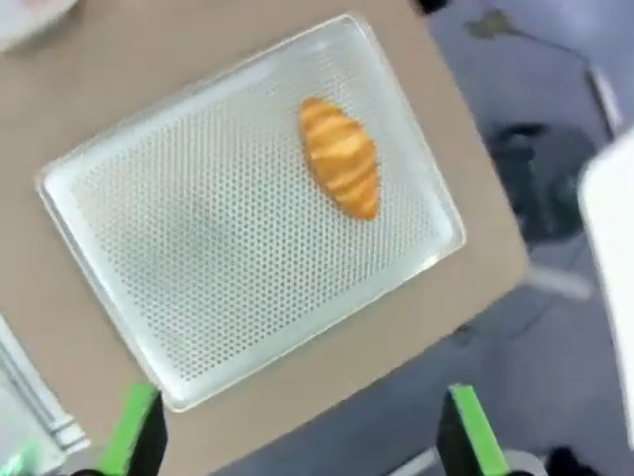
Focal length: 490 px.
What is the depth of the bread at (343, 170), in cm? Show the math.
Physical size ≈ 12.1 cm
Edges: (333, 105), (350, 216)
Size in pixels = √((350 − 333)² + (216 − 105)²) = 112 px
Depth = focal length × physical size ÷ size in pixels = 490 × 12.1 ÷ 112 = 52.9 cm
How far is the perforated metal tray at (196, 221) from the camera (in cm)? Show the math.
Physical size ≈ 40.9 cm
Edges: (98, 296), (417, 125)
Size in pixels = √((417 − 98)² + (296 − 125)²) = 362 px
Depth = focal length × physical size ÷ size in pixels = 490 × 40.9 ÷ 362 = 55.4 cm
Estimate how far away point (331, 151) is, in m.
0.497
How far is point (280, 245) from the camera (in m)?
0.543
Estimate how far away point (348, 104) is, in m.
0.541
